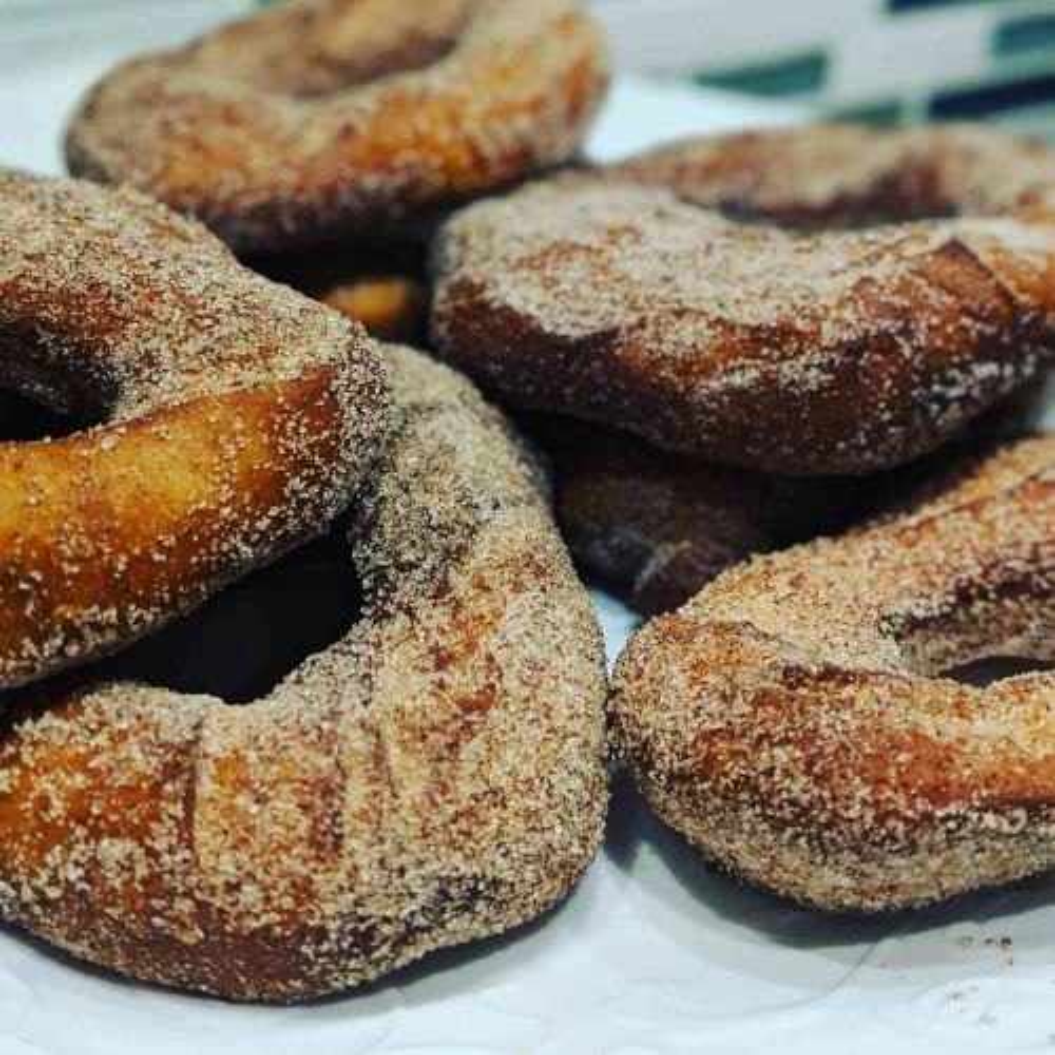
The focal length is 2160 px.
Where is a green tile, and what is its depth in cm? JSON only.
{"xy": [773, 77], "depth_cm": 73.0}
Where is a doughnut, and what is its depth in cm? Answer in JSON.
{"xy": [674, 513], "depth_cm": 38.4}
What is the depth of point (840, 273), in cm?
36.3
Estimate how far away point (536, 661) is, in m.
0.323
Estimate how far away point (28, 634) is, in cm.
30.9
